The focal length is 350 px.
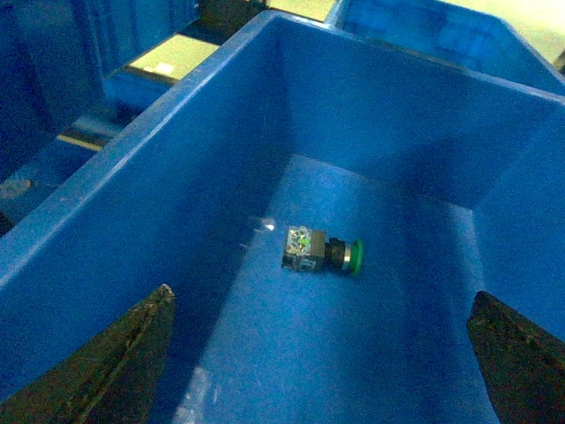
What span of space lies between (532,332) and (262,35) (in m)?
0.354

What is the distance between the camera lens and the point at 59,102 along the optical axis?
41.8 cm

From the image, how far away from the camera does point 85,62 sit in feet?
1.451

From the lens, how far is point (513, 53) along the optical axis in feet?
2.033

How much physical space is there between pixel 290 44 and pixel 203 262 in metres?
0.263

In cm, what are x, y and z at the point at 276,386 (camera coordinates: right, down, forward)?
(-1.0, 13.7, 28.5)

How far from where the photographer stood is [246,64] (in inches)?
12.76

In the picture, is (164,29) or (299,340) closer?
(299,340)

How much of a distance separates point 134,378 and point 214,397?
0.717ft

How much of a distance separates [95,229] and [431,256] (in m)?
0.366

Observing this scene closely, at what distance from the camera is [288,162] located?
1.569 feet

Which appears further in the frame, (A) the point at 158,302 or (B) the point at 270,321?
(B) the point at 270,321

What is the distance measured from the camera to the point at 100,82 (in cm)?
48.5

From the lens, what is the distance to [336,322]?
33.5 cm

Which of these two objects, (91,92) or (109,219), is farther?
(91,92)

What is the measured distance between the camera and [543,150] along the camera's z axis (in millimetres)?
387

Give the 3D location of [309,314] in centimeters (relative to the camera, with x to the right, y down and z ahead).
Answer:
(1.9, 9.2, 33.4)

